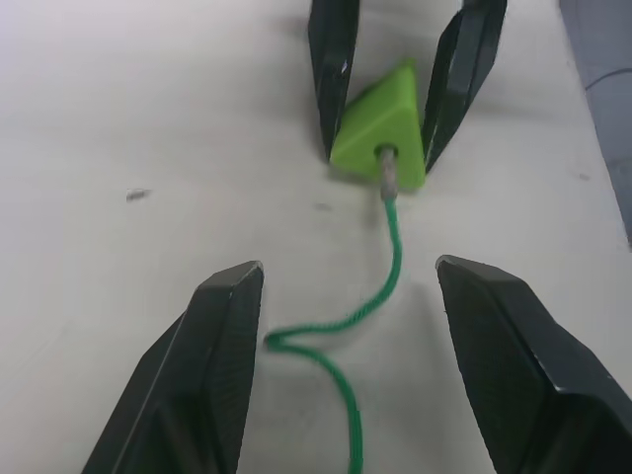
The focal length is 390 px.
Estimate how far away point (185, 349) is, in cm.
6.3
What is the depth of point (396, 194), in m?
0.119
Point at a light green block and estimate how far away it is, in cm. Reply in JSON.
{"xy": [382, 118], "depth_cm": 11.4}
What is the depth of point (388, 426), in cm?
9.1
